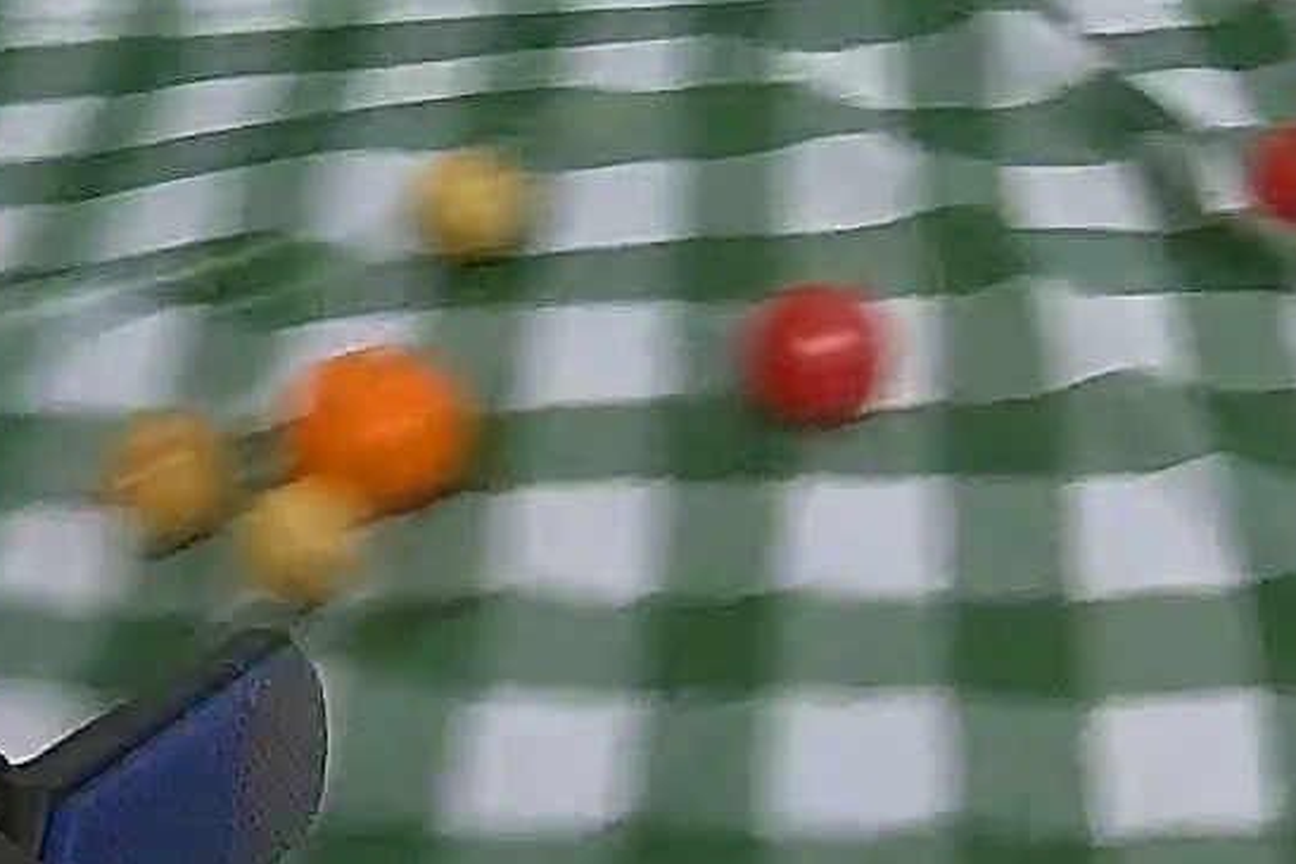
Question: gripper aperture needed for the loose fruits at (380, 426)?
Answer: roughly 42 millimeters

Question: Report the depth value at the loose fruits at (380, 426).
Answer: Close to 364 millimeters.

